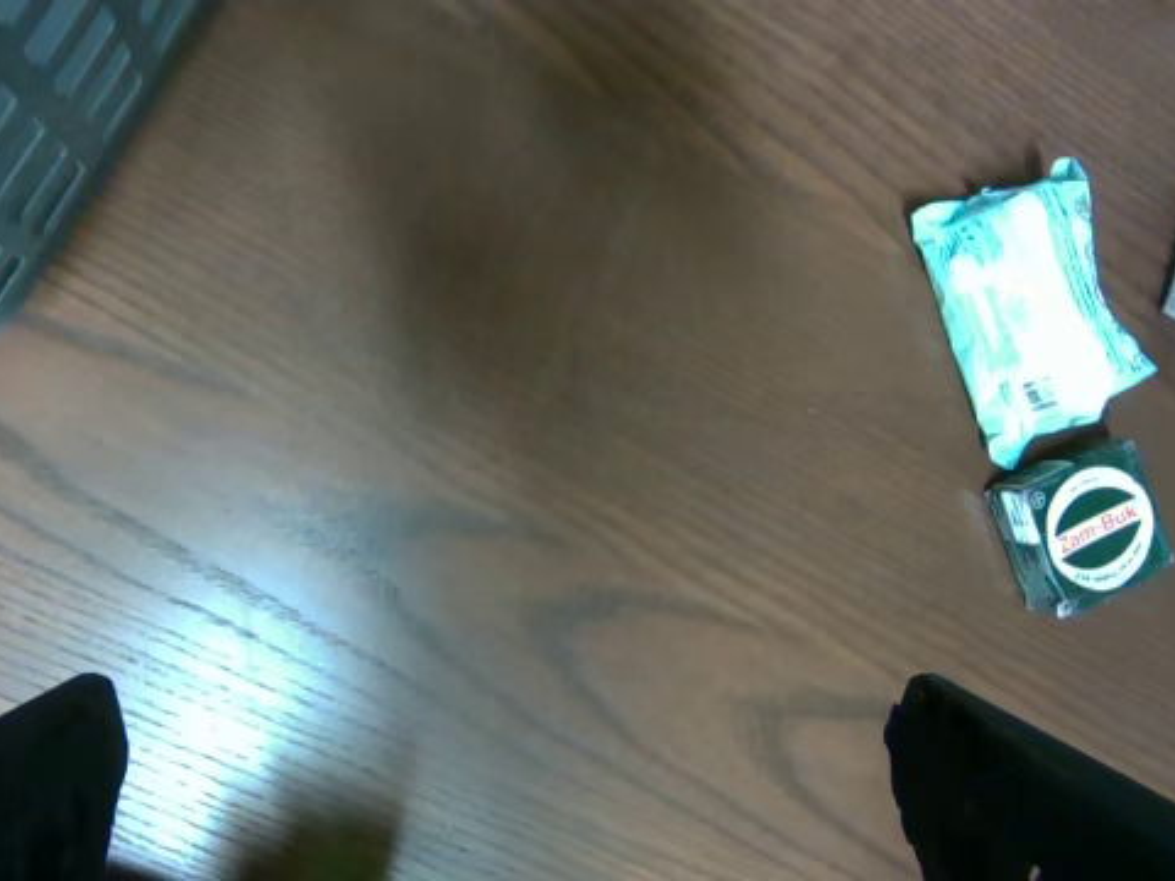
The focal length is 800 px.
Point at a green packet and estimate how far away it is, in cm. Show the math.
Position in the image: (1073, 510)
Endpoints: (1008, 556), (1153, 502)
Size in pixels = sqrt((1153 - 1008)^2 + (556 - 502)^2) = 155 px
Actual size ≈ 7.0 cm
Depth = focal length * actual size / size in pixels = 800 * 7.0 / 155 = 36.1 cm
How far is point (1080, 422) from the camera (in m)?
0.35
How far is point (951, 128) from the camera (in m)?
0.37
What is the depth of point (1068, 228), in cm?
33.4
